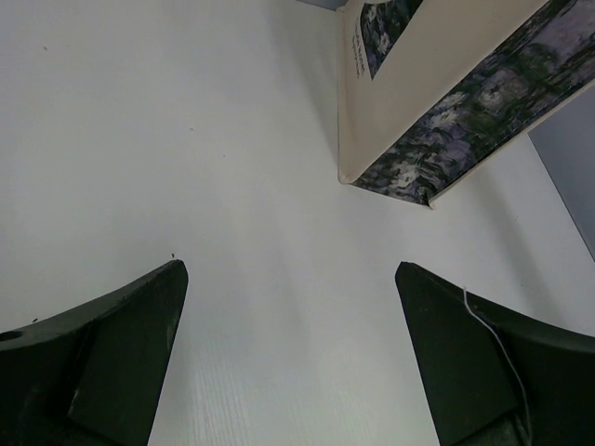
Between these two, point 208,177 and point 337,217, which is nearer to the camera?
point 208,177

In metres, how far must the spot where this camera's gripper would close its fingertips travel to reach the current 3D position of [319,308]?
0.237

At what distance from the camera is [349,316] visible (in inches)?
15.26

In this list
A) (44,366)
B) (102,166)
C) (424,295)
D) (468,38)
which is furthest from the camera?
(102,166)

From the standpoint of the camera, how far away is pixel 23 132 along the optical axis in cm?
32.2

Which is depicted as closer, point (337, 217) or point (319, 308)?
point (319, 308)

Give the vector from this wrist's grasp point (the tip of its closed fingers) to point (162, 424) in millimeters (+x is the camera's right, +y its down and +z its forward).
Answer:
(-104, 134, 129)

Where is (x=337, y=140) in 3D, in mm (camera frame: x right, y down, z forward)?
(51, -115, 489)

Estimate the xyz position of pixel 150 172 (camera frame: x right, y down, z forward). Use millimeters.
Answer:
(-147, -53, 357)

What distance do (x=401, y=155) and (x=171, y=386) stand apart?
0.360m

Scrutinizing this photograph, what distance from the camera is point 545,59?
0.340 metres

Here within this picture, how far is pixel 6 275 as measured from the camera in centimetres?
27.4

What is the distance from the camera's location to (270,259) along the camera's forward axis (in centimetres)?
37.5

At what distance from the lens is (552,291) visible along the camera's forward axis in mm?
562

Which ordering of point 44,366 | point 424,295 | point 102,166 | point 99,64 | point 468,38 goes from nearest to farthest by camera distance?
1. point 44,366
2. point 424,295
3. point 468,38
4. point 102,166
5. point 99,64

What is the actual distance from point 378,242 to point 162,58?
0.339 metres

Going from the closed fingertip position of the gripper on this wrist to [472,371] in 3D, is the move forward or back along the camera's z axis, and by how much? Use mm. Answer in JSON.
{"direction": "back", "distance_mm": 60}

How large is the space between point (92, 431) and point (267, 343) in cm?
26.4

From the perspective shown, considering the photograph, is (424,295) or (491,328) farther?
(424,295)

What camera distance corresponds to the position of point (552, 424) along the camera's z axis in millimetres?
65

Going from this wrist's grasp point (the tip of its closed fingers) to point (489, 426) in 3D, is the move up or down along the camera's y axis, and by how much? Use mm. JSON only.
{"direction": "down", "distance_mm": 26}

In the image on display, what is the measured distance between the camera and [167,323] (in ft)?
0.419

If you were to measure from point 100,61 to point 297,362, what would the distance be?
0.374 m

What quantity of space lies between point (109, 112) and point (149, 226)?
5.11 inches

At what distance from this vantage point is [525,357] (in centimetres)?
6.9

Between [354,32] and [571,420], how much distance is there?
563mm

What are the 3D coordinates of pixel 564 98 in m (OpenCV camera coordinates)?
(0.253, -0.121, 0.341)
